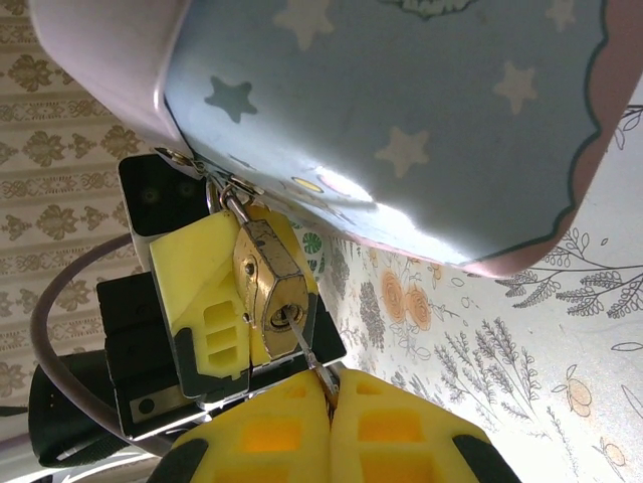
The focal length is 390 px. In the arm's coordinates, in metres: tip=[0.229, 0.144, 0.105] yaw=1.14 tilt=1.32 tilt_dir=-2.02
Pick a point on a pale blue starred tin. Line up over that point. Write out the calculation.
Pale blue starred tin: at (402, 121)
Spot straight below the gripper: (640, 323)
Gap right in the image ≈ 0.022 m (measured in the arm's xy plane; from this camera angle, the point appears left of the landing spot)
Gap up in the image ≈ 0.064 m
Image right, in the arm's axes = (cos(yaw), sin(yaw)) = (cos(1.14), sin(1.14)) = (0.418, 0.909)
Image up, in the arm's axes = (-sin(yaw), cos(yaw)) = (-0.909, 0.418)
Move = gap right × image right + gap up × image up = 0.022 × (0.418, 0.909) + 0.064 × (-0.909, 0.418) = (-0.049, 0.047) m
New position = tip + move = (0.229, 0.144) + (-0.049, 0.047) = (0.180, 0.191) m
Length of the move = √((-0.049)² + 0.047²) = 0.068 m
Lined up before moving (within 0.02 m)? 0.068 ≥ 0.02, so no
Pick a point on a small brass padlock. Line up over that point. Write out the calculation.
Small brass padlock: at (269, 284)
Spot straight below the gripper: (640, 323)
Gap right in the image ≈ -0.016 m
Gap up in the image ≈ 0.022 m
Image right, in the arm's axes = (cos(yaw), sin(yaw)) = (cos(1.14), sin(1.14)) = (0.418, 0.909)
Image up, in the arm's axes = (-sin(yaw), cos(yaw)) = (-0.909, 0.418)
Move = gap right × image right + gap up × image up = -0.016 × (0.418, 0.909) + 0.022 × (-0.909, 0.418) = (-0.027, -0.005) m
New position = tip + move = (0.229, 0.144) + (-0.027, -0.005) = (0.202, 0.139) m
Length of the move = √((-0.027)² + (-0.005)²) = 0.027 m
Lined up before moving (within 0.02 m)? 0.027 ≥ 0.02, so no
